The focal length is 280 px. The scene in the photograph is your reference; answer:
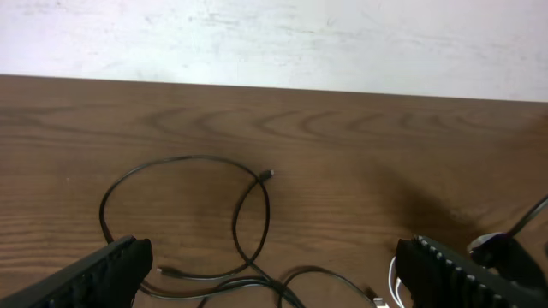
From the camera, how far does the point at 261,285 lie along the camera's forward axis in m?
0.381

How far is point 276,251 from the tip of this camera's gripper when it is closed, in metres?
0.336

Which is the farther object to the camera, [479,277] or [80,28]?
[80,28]

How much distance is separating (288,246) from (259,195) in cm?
9.3

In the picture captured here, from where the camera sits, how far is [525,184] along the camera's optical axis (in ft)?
1.942

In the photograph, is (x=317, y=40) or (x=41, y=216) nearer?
(x=41, y=216)

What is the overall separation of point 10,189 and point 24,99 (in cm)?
17.5

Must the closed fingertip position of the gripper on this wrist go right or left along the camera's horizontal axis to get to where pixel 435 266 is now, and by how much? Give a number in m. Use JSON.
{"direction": "right", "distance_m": 0.043}

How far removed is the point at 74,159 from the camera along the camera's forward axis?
16.89 inches

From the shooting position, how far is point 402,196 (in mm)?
512

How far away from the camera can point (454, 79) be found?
0.656 metres

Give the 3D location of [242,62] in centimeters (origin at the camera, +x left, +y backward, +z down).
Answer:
(6.4, -53.7, -17.7)

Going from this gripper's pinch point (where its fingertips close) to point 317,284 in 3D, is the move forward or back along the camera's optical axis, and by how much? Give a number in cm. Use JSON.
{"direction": "forward", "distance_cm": 30.2}

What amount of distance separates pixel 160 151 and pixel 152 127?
54 mm

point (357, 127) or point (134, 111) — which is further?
point (357, 127)

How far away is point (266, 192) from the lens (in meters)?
0.462

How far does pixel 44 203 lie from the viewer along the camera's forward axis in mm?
386

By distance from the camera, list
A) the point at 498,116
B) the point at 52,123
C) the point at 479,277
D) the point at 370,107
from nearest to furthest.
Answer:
the point at 479,277
the point at 52,123
the point at 370,107
the point at 498,116

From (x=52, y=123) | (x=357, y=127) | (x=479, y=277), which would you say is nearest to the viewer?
(x=479, y=277)

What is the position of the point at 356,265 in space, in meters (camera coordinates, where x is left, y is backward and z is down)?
(-0.123, -0.424, 0.170)

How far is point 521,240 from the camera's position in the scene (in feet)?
1.668

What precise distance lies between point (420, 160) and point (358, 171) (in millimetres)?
152

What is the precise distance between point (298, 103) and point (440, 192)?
0.330 meters

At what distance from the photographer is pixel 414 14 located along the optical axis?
50.0 centimetres

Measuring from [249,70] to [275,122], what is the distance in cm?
11.7

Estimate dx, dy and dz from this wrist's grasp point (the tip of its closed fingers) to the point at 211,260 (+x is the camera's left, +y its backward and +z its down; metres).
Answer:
(0.090, -0.292, 0.115)

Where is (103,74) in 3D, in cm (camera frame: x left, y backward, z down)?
(32.5, -51.9, -15.0)
